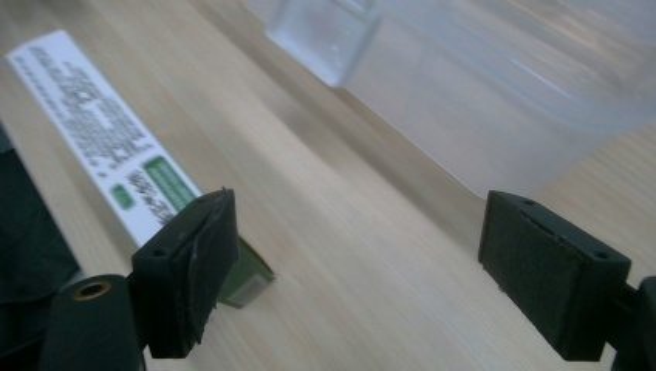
**Question:** What's the 3D distance the spot at pixel column 305, row 189 to the spot at pixel column 184, row 37 (inches)? Write numbers in words.
**Answer:** seven inches

**Question:** Which of these two is further from the camera: the spot at pixel column 305, row 189, the spot at pixel column 407, row 339?
**Answer:** the spot at pixel column 305, row 189

**Question:** How far from the spot at pixel column 149, row 306 is the spot at pixel column 285, row 61 (inches)? Write numbers in words.
**Answer:** ten inches

